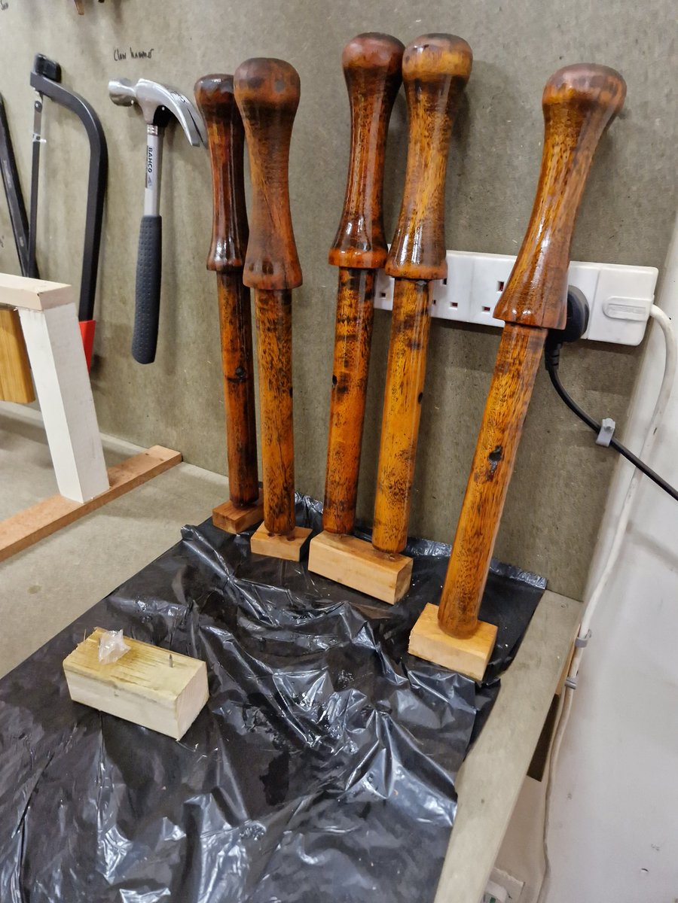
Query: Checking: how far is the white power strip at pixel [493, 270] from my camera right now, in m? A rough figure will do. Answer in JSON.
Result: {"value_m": 0.64}
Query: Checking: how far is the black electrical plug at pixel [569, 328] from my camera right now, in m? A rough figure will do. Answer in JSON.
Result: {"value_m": 0.62}
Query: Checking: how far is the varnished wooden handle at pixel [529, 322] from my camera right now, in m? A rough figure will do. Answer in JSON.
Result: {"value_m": 0.55}
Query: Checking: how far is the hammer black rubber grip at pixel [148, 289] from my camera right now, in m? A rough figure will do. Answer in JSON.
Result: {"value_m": 0.83}
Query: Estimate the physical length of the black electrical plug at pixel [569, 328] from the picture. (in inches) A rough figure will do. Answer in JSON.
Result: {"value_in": 3}
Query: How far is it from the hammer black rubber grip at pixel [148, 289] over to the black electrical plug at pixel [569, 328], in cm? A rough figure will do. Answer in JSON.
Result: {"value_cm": 47}
